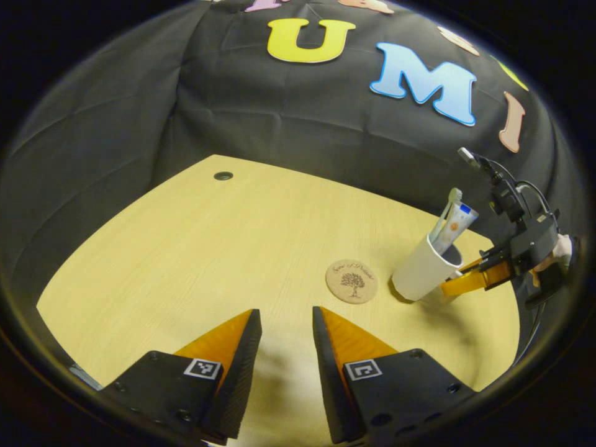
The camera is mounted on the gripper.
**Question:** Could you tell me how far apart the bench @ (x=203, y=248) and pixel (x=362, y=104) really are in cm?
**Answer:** They're about 72.9 centimetres apart.

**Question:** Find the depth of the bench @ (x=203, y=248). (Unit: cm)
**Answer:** Approximately 33.1 centimetres.

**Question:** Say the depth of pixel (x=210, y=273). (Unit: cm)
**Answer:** 29.2 centimetres.

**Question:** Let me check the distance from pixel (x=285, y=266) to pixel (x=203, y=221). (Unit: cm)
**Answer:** My estimate is 20.7 centimetres.

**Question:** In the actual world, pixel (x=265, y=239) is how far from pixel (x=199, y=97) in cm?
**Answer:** About 88.4 centimetres, straight-line.

